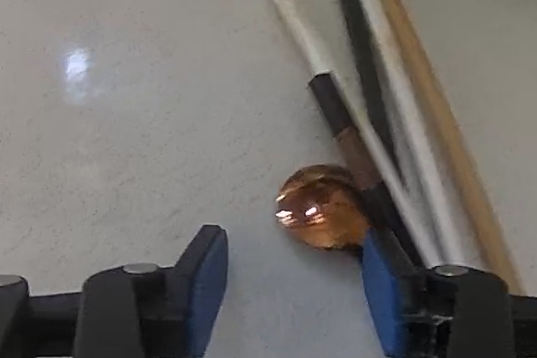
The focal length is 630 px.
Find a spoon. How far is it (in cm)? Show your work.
Pixel: (319, 206)
Edges: (275, 207), (362, 207)
Size in the image = 362 - 275 = 87 px
Real size ~ 2.5 cm
Distance = focal length * real size / size in the image = 630 * 2.5 / 87 = 18.1 cm
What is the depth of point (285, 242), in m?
0.18
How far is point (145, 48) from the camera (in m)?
0.20
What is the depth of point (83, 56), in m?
0.20
